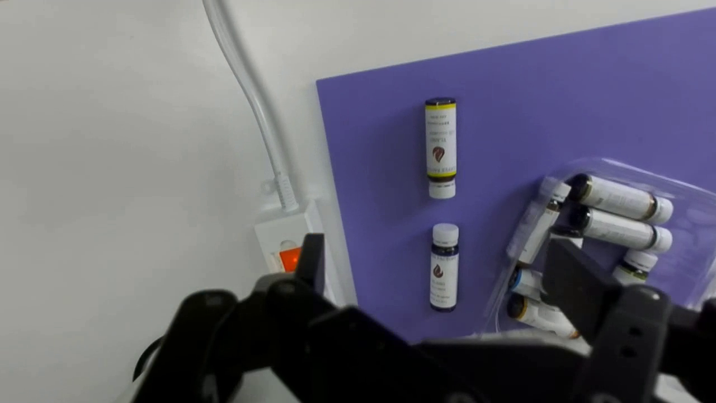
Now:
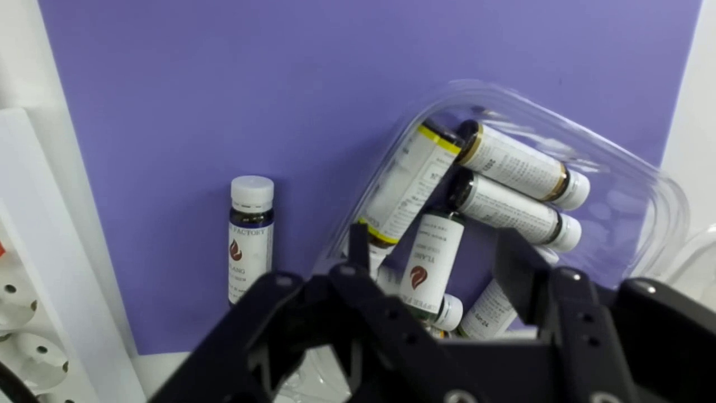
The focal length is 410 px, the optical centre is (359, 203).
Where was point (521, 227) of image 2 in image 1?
[628, 239]
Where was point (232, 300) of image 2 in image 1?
[435, 303]
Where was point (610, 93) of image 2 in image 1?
[677, 144]
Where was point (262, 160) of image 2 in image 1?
[447, 214]
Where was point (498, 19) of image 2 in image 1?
[593, 112]
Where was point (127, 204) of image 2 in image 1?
[366, 248]
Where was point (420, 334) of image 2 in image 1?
on the gripper
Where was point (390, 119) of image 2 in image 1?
[527, 179]
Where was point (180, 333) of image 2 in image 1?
[393, 331]
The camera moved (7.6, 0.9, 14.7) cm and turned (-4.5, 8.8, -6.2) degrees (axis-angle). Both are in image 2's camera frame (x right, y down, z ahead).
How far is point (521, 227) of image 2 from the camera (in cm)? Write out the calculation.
Same point in image 1: (628, 239)
Lens distortion: small
Corrected for the turn = (628, 239) rotated by (4.5, -8.8, 6.2) degrees = (541, 228)
Shift in x = 541 - 521 = 20 px
Pixels from centre = 541 - 359 = 182 px
Depth = (focal length · move right - pixels from centre · move ahead) / shift = (410 · 7.6 - 182 · 14.7) / 20 = (3116 - 2675.4) / 20 = 440.6 / 20 = 22.0 cm
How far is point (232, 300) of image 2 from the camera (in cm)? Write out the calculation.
Same point in image 1: (435, 303)
Lens distortion: small
Corrected for the turn = (435, 303) rotated by (4.5, -8.8, 6.2) degrees = (361, 272)
Shift in x = 361 - 232 = 129 px
Pixels from centre = 361 - 359 = 2 px
Depth = (focal length · move right - pixels from centre · move ahead) / shift = (410 · 7.6 - 2 · 14.7) / 129 = (3116 - 29.4) / 129 = 3086.6 / 129 = 23.9 cm
